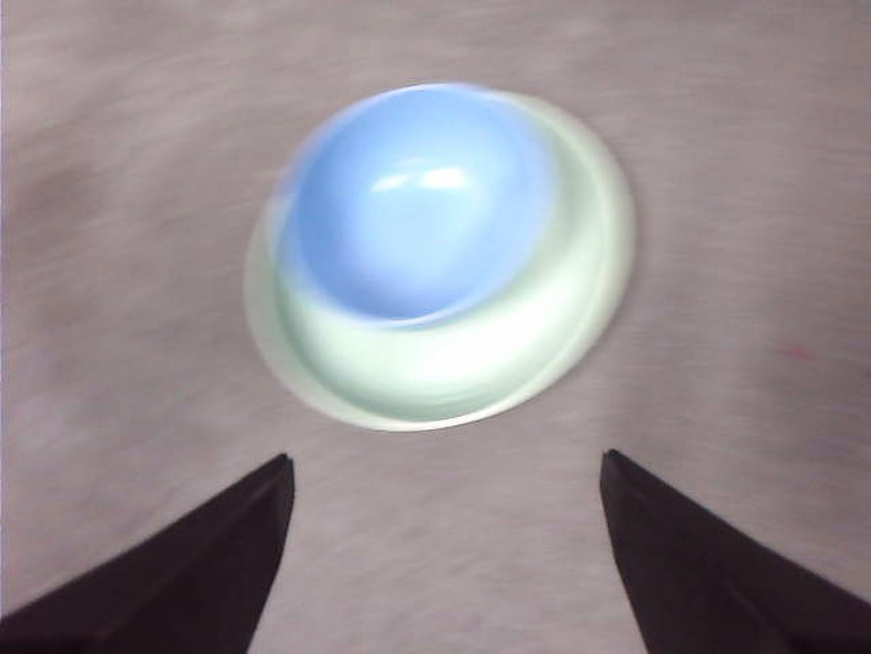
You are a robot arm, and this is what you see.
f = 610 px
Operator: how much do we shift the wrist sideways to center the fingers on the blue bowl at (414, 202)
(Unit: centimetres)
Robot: 2.0 centimetres to the left
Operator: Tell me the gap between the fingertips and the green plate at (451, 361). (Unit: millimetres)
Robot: around 206 millimetres
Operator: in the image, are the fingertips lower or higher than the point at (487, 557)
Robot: higher
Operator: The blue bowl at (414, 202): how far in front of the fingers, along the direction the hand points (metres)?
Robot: around 0.268 metres
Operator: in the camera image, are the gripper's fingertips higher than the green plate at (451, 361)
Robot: no
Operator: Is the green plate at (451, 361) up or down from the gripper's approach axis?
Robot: down
